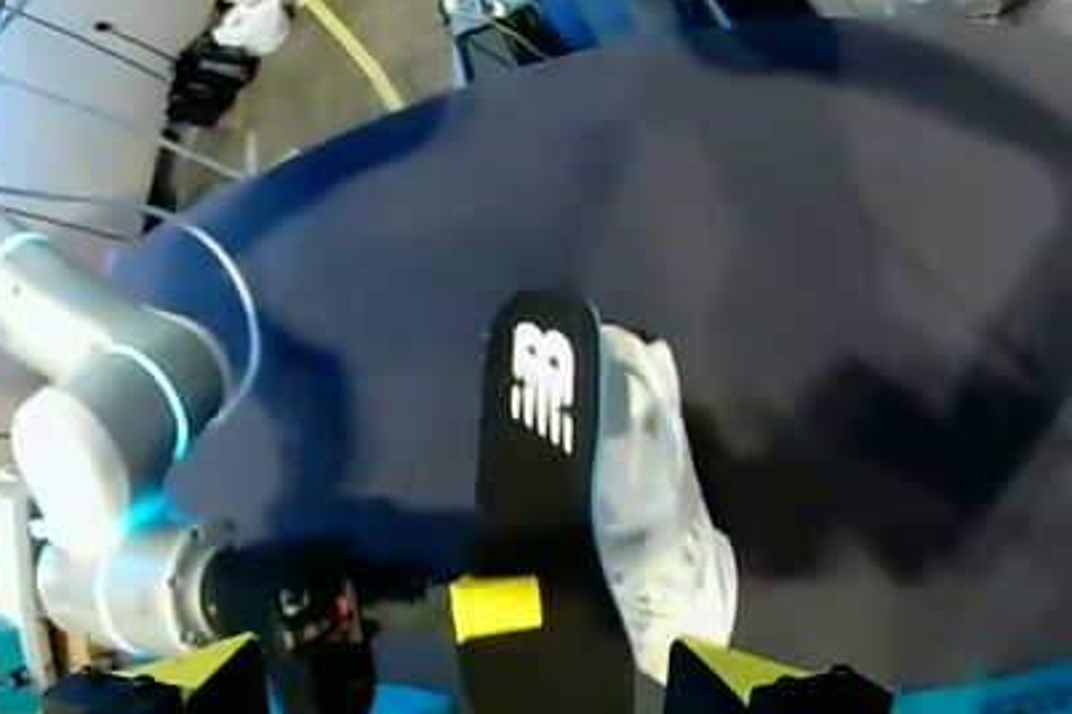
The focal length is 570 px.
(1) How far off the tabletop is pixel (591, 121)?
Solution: roughly 0.0 in
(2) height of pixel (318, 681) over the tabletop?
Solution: roughly 10.4 in
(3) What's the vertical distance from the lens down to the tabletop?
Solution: roughly 18.6 in
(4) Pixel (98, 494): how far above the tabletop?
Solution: roughly 11.9 in
